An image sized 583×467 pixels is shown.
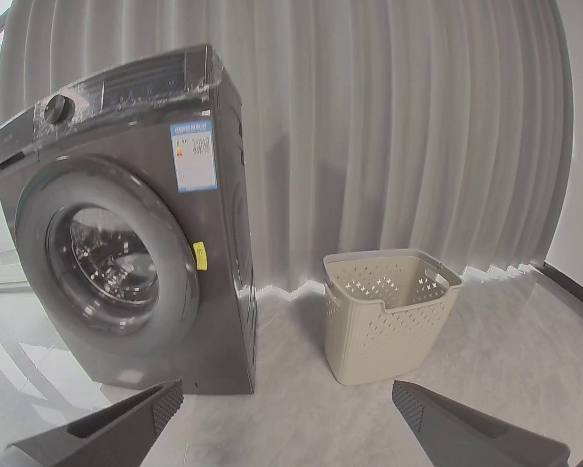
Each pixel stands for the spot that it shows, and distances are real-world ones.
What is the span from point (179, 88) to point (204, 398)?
0.770 metres

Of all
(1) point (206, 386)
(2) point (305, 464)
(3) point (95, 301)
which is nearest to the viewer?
(2) point (305, 464)

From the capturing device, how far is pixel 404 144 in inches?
36.16

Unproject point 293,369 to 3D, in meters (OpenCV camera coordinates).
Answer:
(0.009, 0.449, 0.675)

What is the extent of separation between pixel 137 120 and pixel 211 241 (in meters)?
0.240

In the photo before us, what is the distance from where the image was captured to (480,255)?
115.7 cm

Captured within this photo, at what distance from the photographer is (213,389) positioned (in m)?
0.543

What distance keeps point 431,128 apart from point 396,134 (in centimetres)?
17.8

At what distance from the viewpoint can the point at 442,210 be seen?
3.425 feet

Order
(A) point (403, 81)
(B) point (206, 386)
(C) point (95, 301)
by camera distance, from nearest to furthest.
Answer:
(C) point (95, 301)
(B) point (206, 386)
(A) point (403, 81)

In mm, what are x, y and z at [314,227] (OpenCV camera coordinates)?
(104, -28, 1025)

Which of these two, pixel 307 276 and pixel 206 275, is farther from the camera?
pixel 307 276

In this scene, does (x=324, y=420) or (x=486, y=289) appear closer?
(x=324, y=420)

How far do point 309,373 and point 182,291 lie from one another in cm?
50.2

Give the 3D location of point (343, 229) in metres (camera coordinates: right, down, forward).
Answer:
(0.226, -0.022, 0.994)

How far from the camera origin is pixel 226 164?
0.382 metres

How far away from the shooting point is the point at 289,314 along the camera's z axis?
37.68 inches

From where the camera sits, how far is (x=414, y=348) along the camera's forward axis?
58.2 centimetres

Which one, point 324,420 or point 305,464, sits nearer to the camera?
point 305,464

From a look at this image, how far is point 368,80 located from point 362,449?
4.027 feet

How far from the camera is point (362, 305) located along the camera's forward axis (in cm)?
47.9

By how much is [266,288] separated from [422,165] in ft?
3.065

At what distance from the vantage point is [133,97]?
0.289 meters
